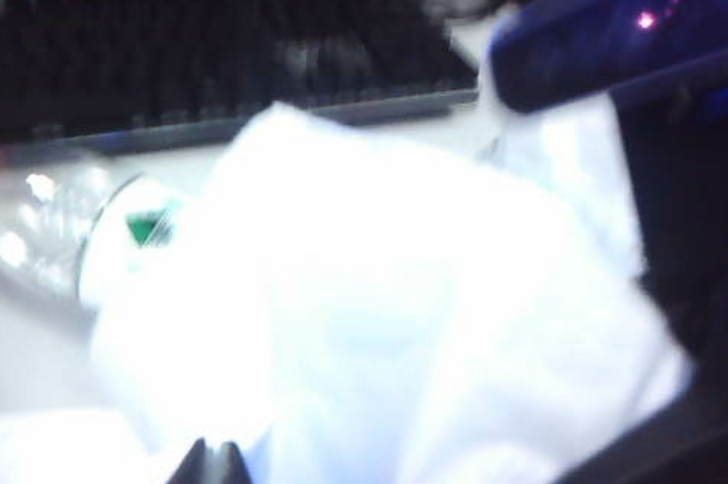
In the direction the fingers point, how far is the keyboard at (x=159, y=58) ahead of the jaws?
Answer:
34.2 cm from the fingertips.
On which side, left or right, of the fingers is the keyboard?
Answer:
Left.
